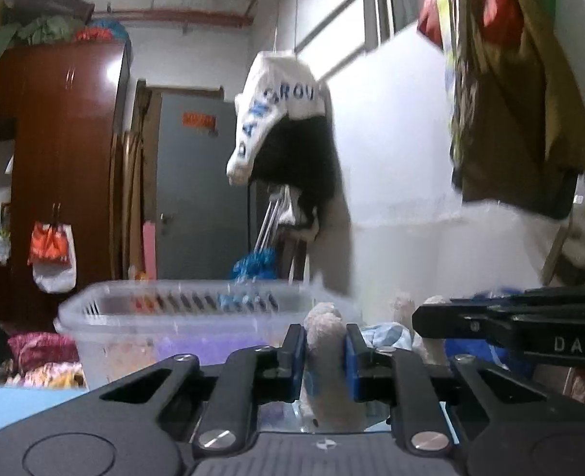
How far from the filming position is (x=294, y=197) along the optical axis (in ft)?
5.004

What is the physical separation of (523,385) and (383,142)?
3.968ft

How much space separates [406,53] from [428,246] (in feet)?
2.129

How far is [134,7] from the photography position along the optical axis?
8.040ft

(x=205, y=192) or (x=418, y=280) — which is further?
(x=205, y=192)

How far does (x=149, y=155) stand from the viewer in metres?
2.593

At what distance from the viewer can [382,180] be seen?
47.65 inches

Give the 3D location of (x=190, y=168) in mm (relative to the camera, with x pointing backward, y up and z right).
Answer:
(-2632, 525, -780)

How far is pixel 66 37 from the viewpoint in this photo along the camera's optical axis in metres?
1.935

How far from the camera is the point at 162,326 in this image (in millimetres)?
264

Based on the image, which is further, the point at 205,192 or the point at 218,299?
the point at 205,192

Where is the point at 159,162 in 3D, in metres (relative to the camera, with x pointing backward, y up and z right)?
(-2.534, 0.561, -1.001)

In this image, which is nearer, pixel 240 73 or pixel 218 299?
pixel 218 299

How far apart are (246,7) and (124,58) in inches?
48.97

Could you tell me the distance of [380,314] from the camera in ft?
3.985

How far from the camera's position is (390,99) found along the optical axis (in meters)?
1.153

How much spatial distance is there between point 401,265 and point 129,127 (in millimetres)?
2434

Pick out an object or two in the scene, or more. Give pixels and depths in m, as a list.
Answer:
- grey door (200, 188): 2.674 m
- white lettered garment (275, 111): 1.335 m
- olive jacket (521, 101): 0.497 m
